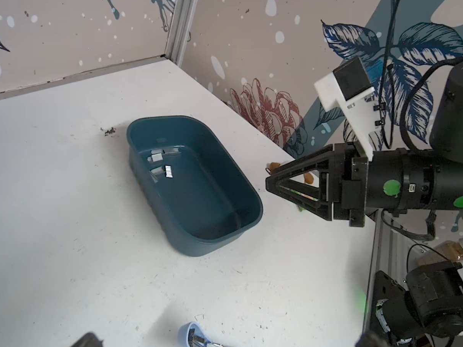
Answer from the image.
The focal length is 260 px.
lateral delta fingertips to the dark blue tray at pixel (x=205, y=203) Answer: 3.6 centimetres to the left
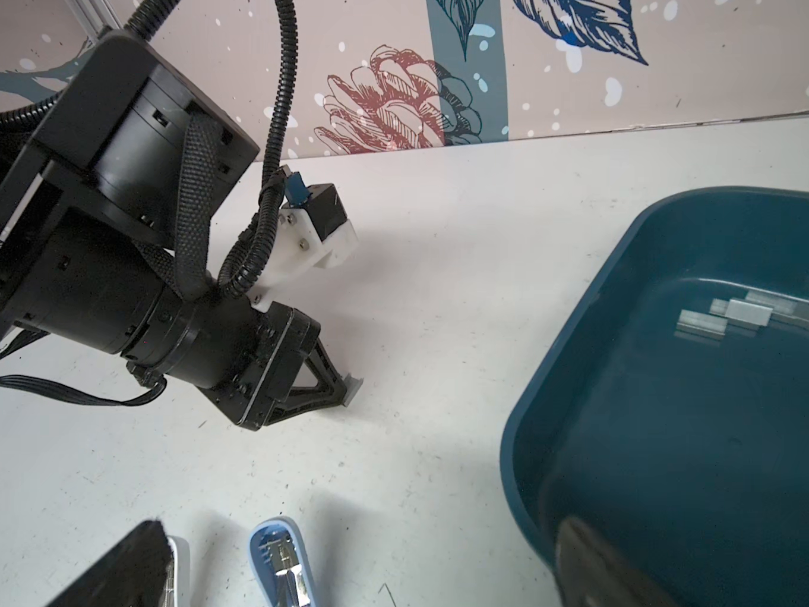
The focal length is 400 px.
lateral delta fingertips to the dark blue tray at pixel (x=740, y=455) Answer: 19.9 centimetres to the right
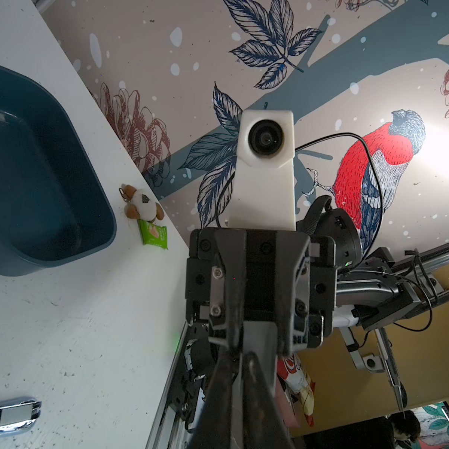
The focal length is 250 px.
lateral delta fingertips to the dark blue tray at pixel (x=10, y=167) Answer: 30.1 centimetres to the left
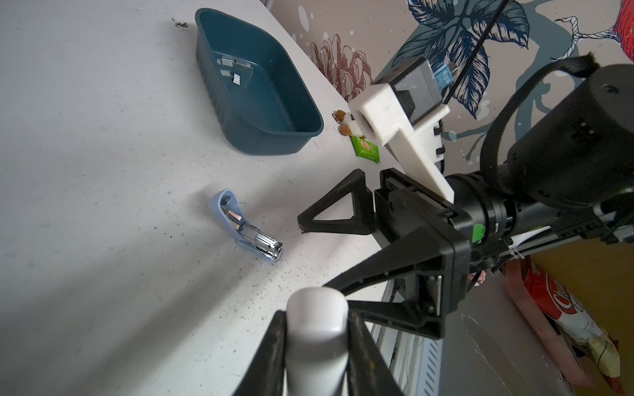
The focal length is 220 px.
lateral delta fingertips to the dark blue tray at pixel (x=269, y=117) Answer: 7.9 centimetres to the left
